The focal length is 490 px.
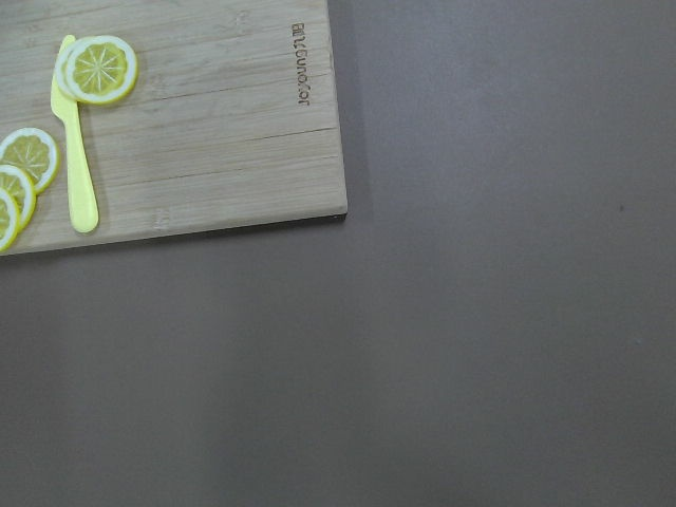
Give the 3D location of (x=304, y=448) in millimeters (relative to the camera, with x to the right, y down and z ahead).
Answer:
(-25, 144, 357)

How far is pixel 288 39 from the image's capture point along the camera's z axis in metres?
0.389

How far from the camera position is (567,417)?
1.106 ft

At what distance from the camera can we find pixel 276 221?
375 mm

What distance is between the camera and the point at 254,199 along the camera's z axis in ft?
1.225

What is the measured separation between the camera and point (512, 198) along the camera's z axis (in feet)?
1.196

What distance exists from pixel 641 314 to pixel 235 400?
30.0cm

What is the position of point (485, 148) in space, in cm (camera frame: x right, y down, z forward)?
(11.1, -7.9, 37.2)

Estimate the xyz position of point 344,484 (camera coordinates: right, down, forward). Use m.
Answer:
(0.004, 0.166, 0.349)

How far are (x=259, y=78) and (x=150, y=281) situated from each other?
18.3cm

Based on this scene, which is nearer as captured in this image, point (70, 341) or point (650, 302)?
point (650, 302)

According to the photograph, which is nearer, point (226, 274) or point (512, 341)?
point (512, 341)

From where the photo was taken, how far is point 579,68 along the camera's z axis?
0.372 metres

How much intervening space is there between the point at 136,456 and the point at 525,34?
1.455ft

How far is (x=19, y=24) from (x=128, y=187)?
0.189m

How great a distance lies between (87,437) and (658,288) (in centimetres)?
43.8

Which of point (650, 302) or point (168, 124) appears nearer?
point (650, 302)

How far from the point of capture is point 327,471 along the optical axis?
1.155 feet

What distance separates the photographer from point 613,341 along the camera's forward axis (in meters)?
0.341

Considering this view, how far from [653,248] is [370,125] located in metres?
0.225

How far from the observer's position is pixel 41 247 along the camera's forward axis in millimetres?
391
